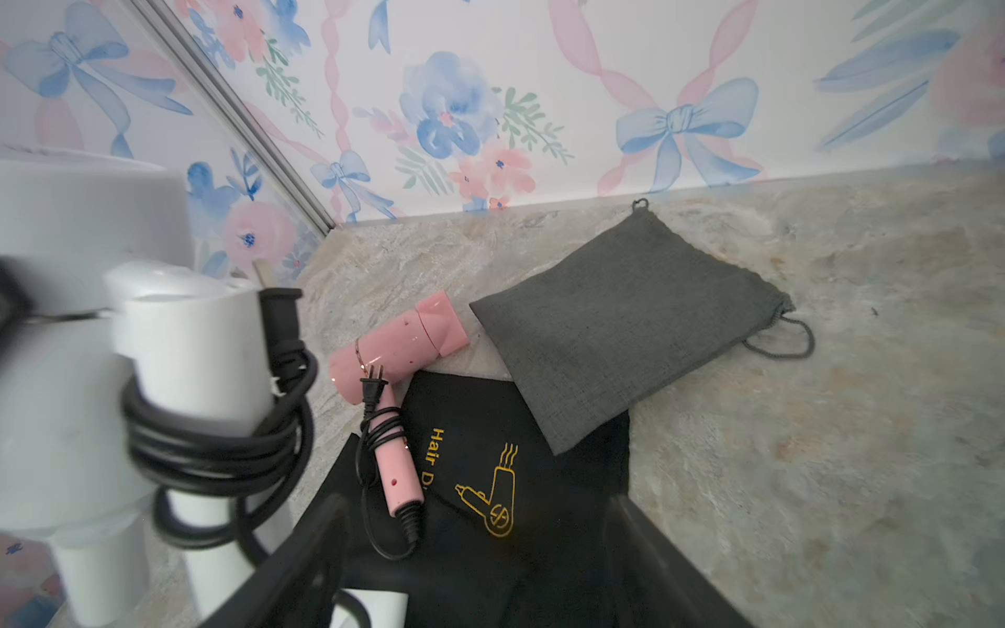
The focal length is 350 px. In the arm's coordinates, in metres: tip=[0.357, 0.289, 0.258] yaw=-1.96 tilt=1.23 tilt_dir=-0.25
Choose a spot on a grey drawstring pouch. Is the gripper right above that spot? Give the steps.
Grey drawstring pouch: pixel (640, 308)
Going straight down, the gripper lands at: (597, 609)
Gap right in the picture ~ 0.098 m
Gap up in the picture ~ 0.242 m
Picture right, in the arm's axes = (cos(yaw), sin(yaw)) = (cos(-1.96), sin(-1.96)) = (-0.379, -0.925)
Picture up, in the arm's axes = (-sin(yaw), cos(yaw)) = (0.925, -0.379)
Move = gap right * picture right + gap up * picture up = 0.098 * (-0.379, -0.925) + 0.242 * (0.925, -0.379) = (0.187, -0.182) m
Target = tip + move = (0.357, 0.289) + (0.187, -0.182) = (0.544, 0.107) m
Distance to move = sqrt(0.187**2 + (-0.182)**2) = 0.261 m
Lined up (within 0.02 m)? 0.261 >= 0.02, so no
